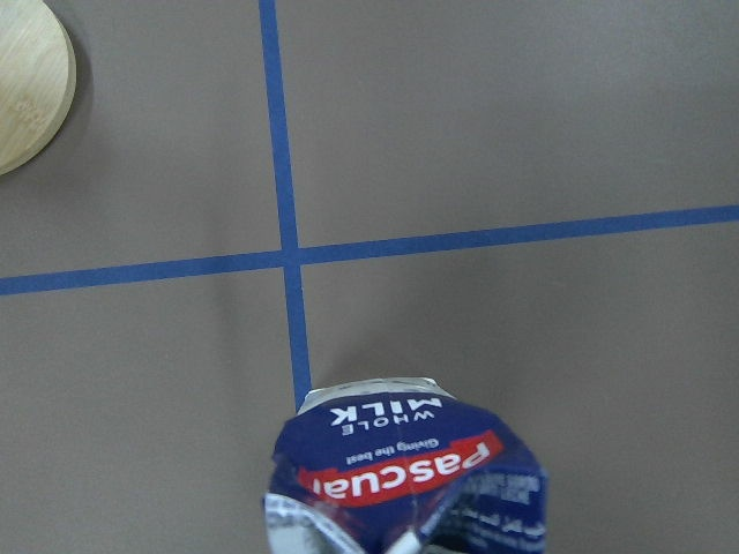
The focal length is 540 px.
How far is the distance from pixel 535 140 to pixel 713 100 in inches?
4.70

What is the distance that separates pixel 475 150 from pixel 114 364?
9.81 inches

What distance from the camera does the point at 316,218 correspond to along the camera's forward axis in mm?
324

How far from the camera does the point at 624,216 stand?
1.083ft

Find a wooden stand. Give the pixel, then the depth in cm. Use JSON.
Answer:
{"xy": [22, 82], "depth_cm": 31.6}

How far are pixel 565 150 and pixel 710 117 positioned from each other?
98 millimetres

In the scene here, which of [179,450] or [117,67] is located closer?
[179,450]

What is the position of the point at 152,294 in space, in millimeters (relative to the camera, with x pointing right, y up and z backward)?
(-127, -9, -315)

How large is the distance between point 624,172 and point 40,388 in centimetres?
37.1

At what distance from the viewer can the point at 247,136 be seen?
1.075ft

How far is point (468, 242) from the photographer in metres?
0.325

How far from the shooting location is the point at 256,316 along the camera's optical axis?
1.036 ft

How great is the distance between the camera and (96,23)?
33.3 centimetres

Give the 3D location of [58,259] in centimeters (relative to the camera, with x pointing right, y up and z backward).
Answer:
(-18.3, 1.2, -31.6)

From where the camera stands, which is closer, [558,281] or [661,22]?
[558,281]

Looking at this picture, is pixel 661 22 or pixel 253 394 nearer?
pixel 253 394

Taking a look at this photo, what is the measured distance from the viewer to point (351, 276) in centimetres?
32.0

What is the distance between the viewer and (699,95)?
0.341 meters
